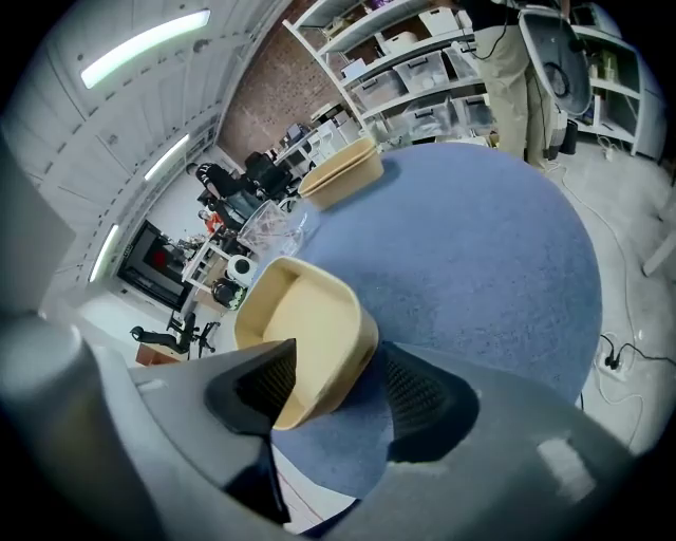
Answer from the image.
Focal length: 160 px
[INFO] the surface at column 433, row 210 z-depth (mm): 151
[INFO] depth at the surface at column 358, row 281 (mm): 161
[INFO] the surface at column 451, row 292 distance from viewpoint (mm): 102
